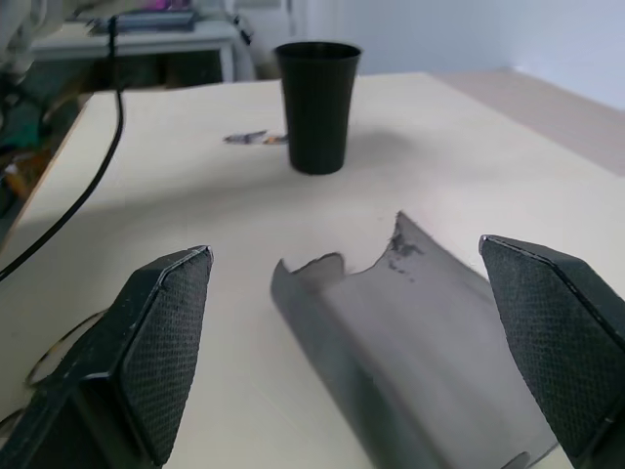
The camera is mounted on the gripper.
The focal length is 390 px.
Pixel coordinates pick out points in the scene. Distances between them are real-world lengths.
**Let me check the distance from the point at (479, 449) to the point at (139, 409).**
About 17.6 cm

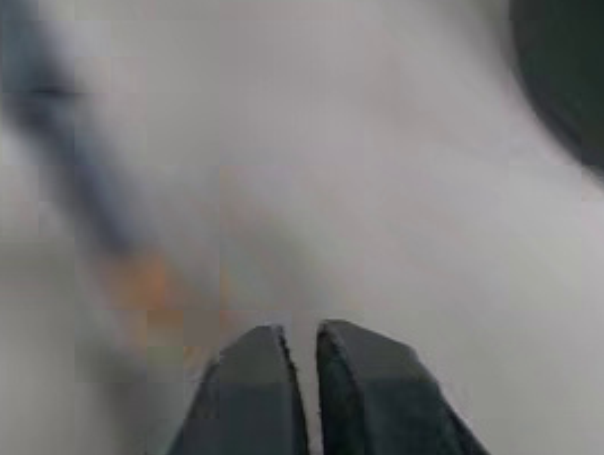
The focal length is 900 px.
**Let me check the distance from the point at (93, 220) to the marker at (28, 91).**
About 2.4 cm

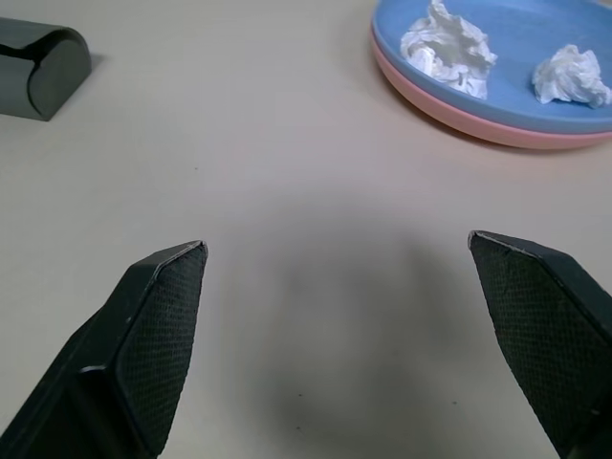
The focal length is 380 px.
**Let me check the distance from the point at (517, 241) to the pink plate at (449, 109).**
About 15.9 cm

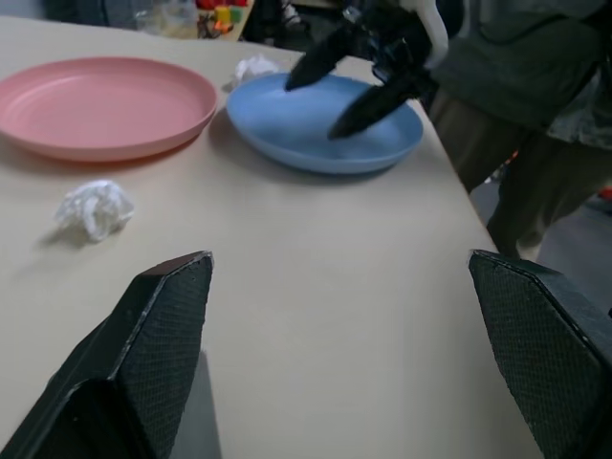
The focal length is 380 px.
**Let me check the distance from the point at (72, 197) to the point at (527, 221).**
About 104.5 cm

